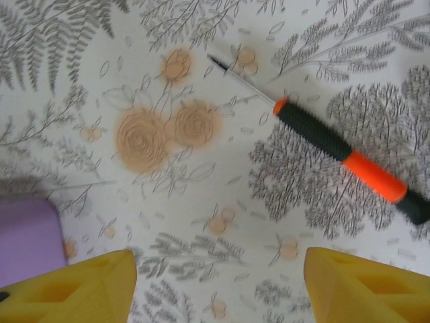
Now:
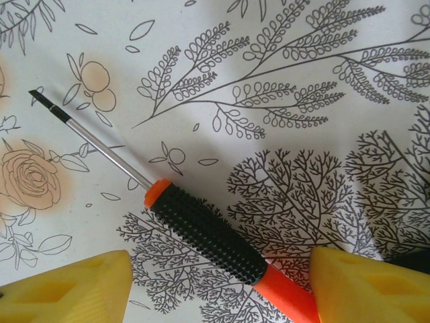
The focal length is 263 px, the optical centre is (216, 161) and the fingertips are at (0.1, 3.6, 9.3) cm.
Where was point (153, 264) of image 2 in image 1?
[272, 178]
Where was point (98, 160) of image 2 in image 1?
[241, 106]
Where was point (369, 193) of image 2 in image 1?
[420, 105]
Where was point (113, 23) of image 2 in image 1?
[260, 26]
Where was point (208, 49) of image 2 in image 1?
[314, 32]
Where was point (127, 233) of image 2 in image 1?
[256, 155]
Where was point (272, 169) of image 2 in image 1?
[355, 97]
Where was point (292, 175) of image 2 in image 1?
[368, 100]
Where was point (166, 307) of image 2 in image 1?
[279, 214]
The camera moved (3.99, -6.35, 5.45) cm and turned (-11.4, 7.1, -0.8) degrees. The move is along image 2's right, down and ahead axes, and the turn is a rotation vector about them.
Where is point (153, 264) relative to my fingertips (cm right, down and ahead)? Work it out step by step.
Same point in image 1: (272, 178)
Lens distortion: small
Corrected for the turn = (272, 178) rotated by (11.4, -7.1, 0.8) degrees = (239, 126)
Parallax in y = 126 - 264 = -138 px
Pixels from centre = 126 - 161 = -35 px
Depth = (focal length × move down - pixels from centre × move ahead) / parallax = (263 × (-6.35) - (-35) × 5.45) / (-138) = (-1670.05 - (-190.75)) / (-138) = -1479.3 / (-138) = 10.7 cm
Right of the camera = (x - centre x) × depth / focal length = (153 - 216) × 10.7 / 263 = -2.6 cm
Down from the camera = (y - centre y) × depth / focal length = (264 - 161) × 10.7 / 263 = 4.2 cm
From the fingertips = (right, down, depth) - fingertips = (-2.6, 4.2, 10.7) - (0.1, 3.6, 9.3) = (-2.7, 0.6, 1.4) cm
If I closed now, would that point be between the fingertips? maybe
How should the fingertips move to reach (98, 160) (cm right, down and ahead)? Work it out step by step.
Same point in image 1: (241, 106)
Lens distortion: small
Corrected for the turn = (241, 106) rotated by (11.4, -7.1, 0.8) degrees = (210, 49)
Parallax in x = 210 - 98 = 112 px
Pixels from centre = 210 - 216 = -6 px
Depth = (focal length × move right - pixels from centre × move ahead) / parallax = (263 × 3.99 - (-6) × 5.45) / 112 = (1049.37 - (-32.7)) / 112 = 1082.07 / 112 = 9.7 cm
Right of the camera = (x - centre x) × depth / focal length = (98 - 216) × 9.7 / 263 = -4.4 cm
Down from the camera = (y - centre y) × depth / focal length = (160 - 161) × 9.7 / 263 = 0.0 cm
From the fingertips = (right, down, depth) - fingertips = (-4.4, 0.0, 9.7) - (0.1, 3.6, 9.3) = (-4.5, -3.6, 0.4) cm
If I closed now, would that point be between the fingertips? no
